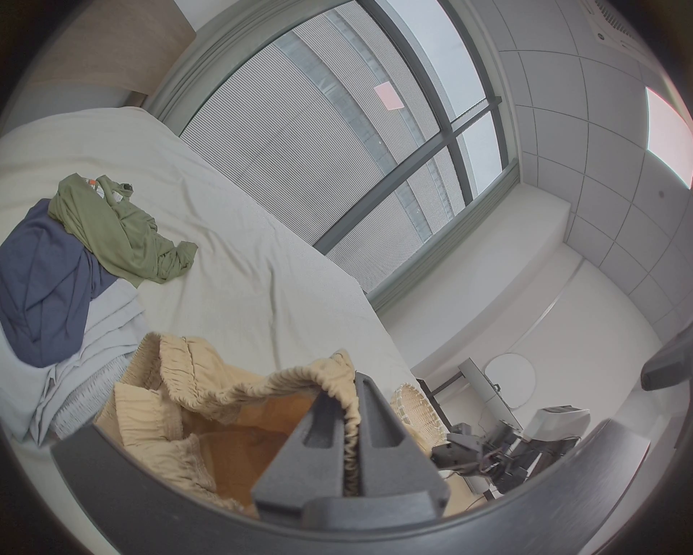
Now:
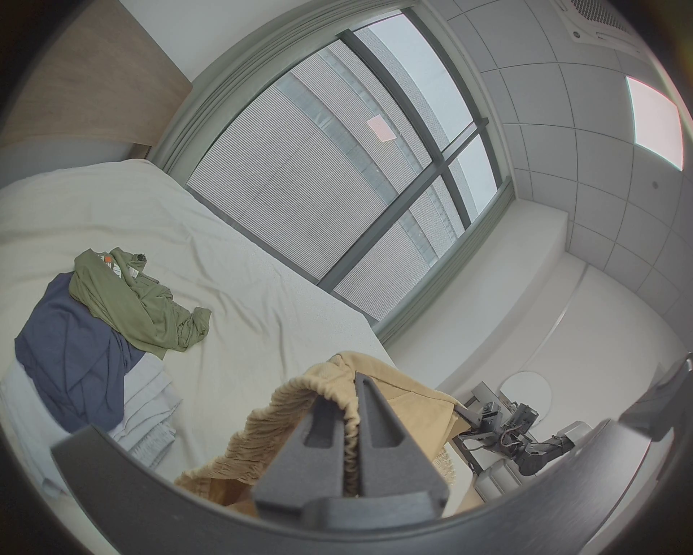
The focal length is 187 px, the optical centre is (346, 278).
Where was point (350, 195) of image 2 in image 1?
[349, 159]
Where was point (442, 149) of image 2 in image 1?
[451, 120]
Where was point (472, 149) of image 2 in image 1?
[480, 125]
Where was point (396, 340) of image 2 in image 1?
[386, 311]
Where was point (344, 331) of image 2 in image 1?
[336, 293]
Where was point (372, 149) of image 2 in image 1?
[376, 115]
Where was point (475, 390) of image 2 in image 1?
[461, 365]
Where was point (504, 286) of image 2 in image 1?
[497, 267]
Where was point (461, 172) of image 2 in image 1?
[465, 149]
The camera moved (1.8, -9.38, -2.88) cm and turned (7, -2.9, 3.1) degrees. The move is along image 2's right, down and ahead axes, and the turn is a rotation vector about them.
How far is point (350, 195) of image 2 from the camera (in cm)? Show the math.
In image 1: (349, 159)
Lens distortion: too large to triangulate
Depth ≈ 149.4 cm
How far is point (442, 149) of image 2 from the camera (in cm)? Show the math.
In image 1: (451, 120)
Lens distortion: too large to triangulate
Depth ≈ 155.7 cm
